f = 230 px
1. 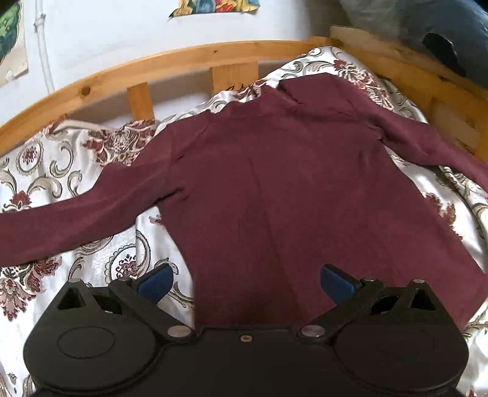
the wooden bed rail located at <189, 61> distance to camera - 16 in
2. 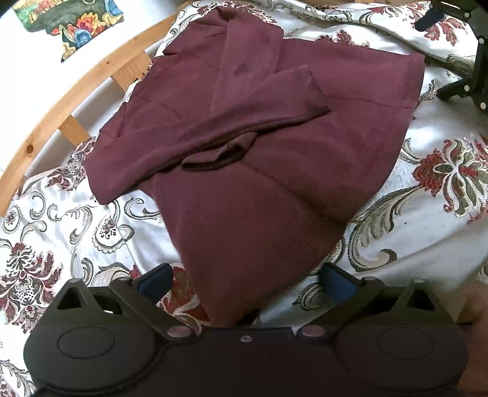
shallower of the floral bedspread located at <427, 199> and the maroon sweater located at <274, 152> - the floral bedspread
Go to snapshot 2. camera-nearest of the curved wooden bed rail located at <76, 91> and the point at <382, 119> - the point at <382, 119>
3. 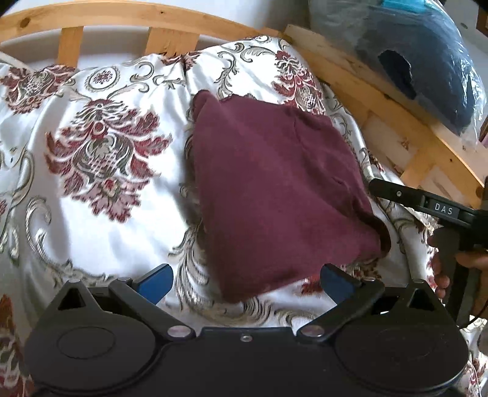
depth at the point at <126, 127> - 9 in
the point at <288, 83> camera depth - 15 in
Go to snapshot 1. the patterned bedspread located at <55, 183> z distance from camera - 12 in
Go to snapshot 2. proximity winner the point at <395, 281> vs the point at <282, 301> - the point at <395, 281>
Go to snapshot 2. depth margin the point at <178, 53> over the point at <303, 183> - 8 in
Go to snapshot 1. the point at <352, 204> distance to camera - 11 in
